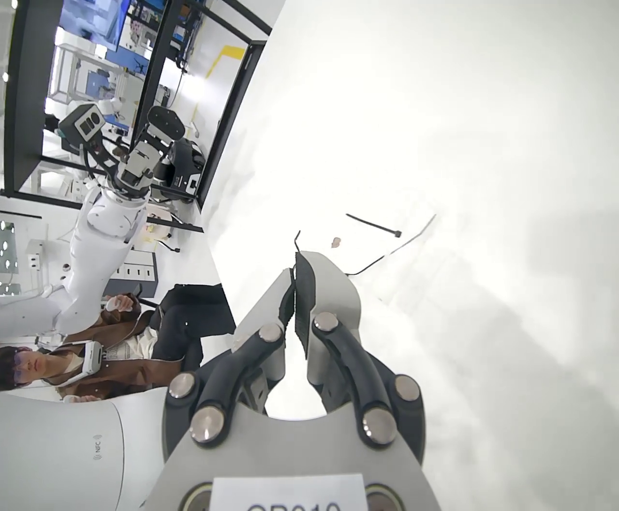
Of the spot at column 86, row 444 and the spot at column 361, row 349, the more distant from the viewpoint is the spot at column 86, row 444.
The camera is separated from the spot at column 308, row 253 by 0.11 m.
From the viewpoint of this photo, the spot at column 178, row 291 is 1.01 m away.
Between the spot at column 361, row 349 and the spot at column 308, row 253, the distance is 0.05 m.
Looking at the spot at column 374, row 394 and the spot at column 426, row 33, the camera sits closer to the spot at column 374, row 394.
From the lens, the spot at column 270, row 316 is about 0.09 m away.
